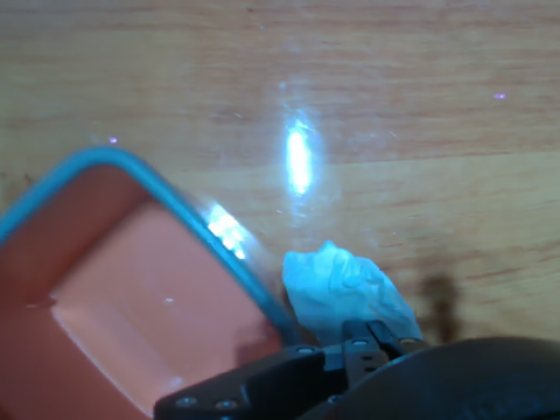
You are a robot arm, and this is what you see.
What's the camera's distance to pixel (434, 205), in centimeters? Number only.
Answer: 40.7
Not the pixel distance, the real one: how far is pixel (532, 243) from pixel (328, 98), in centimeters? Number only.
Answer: 19.1
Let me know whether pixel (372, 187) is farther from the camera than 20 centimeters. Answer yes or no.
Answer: Yes
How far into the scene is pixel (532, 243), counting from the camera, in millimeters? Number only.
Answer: 405
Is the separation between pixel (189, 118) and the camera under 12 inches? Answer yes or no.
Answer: No
